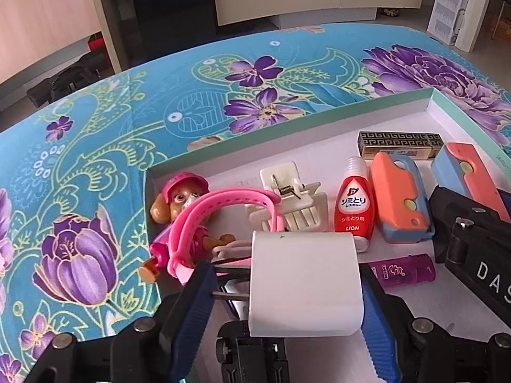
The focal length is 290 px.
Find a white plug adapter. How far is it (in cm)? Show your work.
Pixel: (303, 283)
Edge pixels: (250, 284), (361, 284)
Apparent size = 361 - 250 = 111 px
True size ≈ 4.1 cm
Depth = focal length · true size / apparent size = 290 · 4.1 / 111 = 10.7 cm
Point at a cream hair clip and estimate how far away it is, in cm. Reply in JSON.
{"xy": [289, 198], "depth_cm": 17.0}
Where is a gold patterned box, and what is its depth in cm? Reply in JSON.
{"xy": [401, 143], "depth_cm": 23.7}
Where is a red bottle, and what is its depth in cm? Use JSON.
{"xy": [354, 205], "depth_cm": 19.3}
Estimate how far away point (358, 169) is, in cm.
21.5
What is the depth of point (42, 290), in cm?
17.1
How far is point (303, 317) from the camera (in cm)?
9.7
